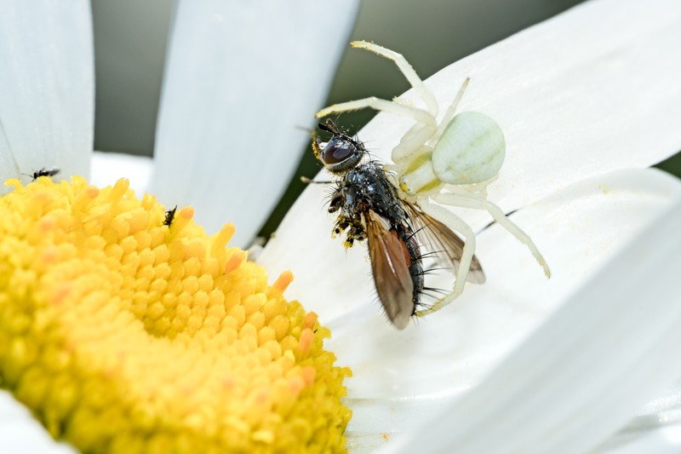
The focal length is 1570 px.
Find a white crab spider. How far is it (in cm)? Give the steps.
Pixel: (443, 163)
Edge pixels: (363, 41), (547, 276)
Span in the image = sqrt((547 - 363)^2 + (276 - 41)^2) = 298 px
True span ≈ 1.2 cm
Distance = focal length * true span / span in the image = 1570 * 1.2 / 298 = 6.3 cm
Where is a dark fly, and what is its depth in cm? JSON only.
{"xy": [384, 225], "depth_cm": 5.9}
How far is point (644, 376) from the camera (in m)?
0.049
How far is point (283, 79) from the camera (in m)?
0.067
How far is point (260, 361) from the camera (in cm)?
5.8
